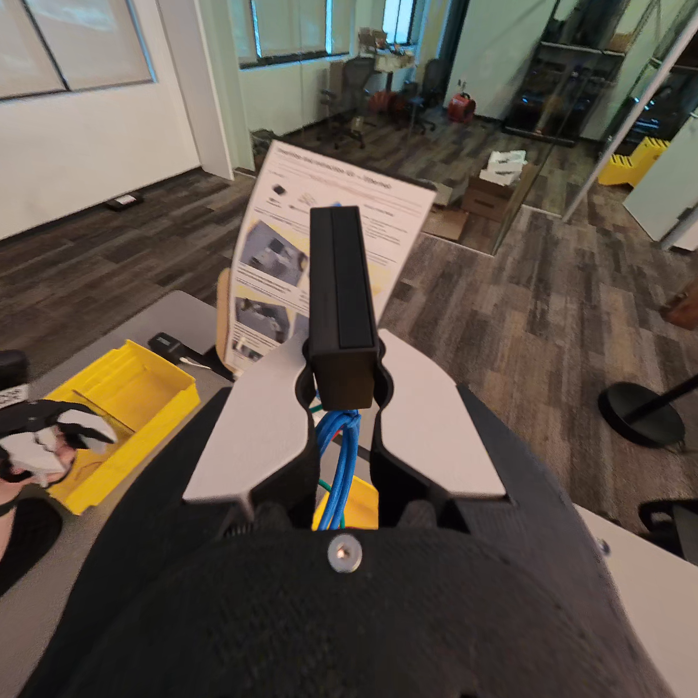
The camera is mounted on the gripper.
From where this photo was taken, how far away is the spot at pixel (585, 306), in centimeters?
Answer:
Roughly 224.7 cm.
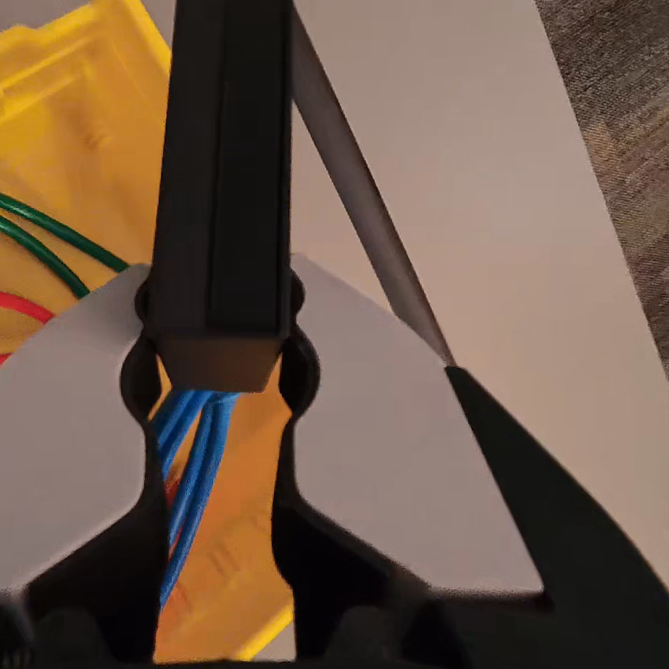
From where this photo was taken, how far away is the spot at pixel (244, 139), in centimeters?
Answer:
Roughly 10.4 cm.
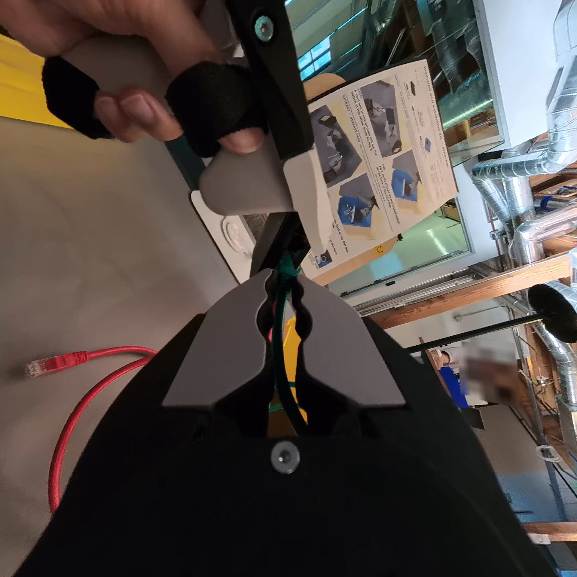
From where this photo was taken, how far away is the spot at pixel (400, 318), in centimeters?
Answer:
Roughly 298.7 cm.
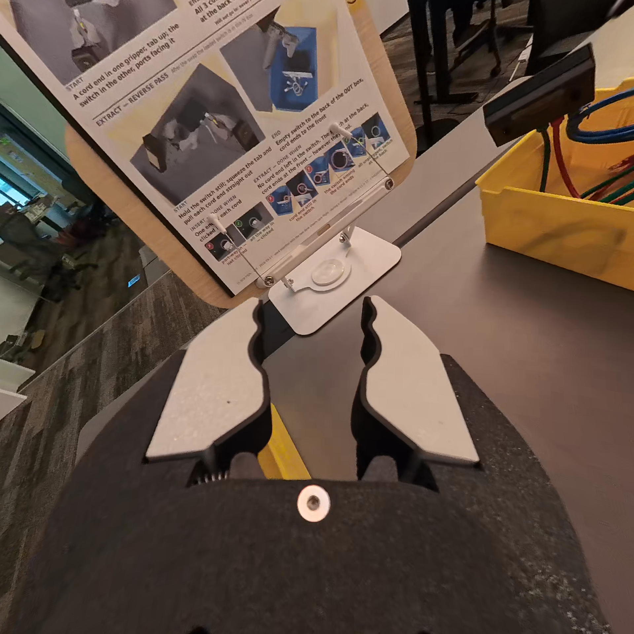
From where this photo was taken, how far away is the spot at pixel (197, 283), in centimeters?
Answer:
Roughly 31.1 cm.
